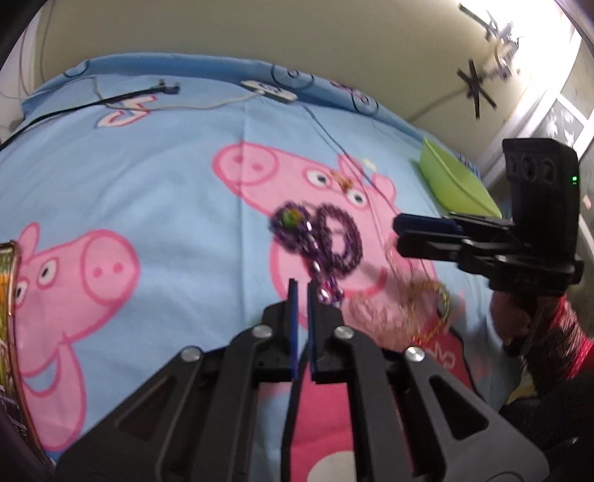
[request] Where in the image can you see the bedsheet? Format: JSON
[reply] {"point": [156, 178]}
[request] Say which is more distant from the camera: the surface at x=278, y=183 or the surface at x=375, y=351. Format: JSON
[reply] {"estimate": "surface at x=278, y=183"}
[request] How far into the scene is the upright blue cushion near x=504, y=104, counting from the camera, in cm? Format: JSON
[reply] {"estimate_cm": null}
